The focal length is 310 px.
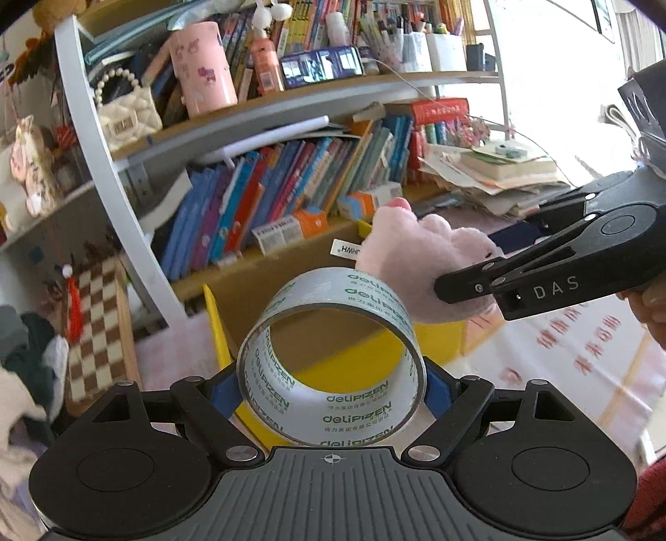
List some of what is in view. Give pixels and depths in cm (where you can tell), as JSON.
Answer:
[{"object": "clear tape roll", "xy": [333, 400]}, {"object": "pig", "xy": [421, 266], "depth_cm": 18.5}, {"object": "chessboard", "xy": [96, 329], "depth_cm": 40.3}, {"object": "open yellow cardboard box", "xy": [217, 333], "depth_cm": 29.8}]

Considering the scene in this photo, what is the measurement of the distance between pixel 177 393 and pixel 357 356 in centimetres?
18.2

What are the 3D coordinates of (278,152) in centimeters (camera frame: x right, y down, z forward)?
(-11.1, -26.9, 57.7)

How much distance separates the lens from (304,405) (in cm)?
14.2

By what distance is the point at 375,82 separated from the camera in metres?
0.523

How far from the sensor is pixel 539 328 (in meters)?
0.350

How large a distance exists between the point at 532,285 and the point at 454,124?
825mm

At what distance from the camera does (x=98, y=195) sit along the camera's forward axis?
59.4cm

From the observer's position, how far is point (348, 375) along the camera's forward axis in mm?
257

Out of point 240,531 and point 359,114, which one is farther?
point 359,114

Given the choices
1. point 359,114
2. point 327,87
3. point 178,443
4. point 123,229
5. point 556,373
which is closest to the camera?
point 178,443

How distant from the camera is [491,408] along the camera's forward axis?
82 millimetres

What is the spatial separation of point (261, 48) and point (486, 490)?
0.608 metres

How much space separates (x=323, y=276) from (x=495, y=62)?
2.852ft

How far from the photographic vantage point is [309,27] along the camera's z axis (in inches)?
18.30

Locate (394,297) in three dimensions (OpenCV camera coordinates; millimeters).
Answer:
(26, 4, 132)

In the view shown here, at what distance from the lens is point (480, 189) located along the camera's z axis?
1.726 ft

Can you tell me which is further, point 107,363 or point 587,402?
point 107,363
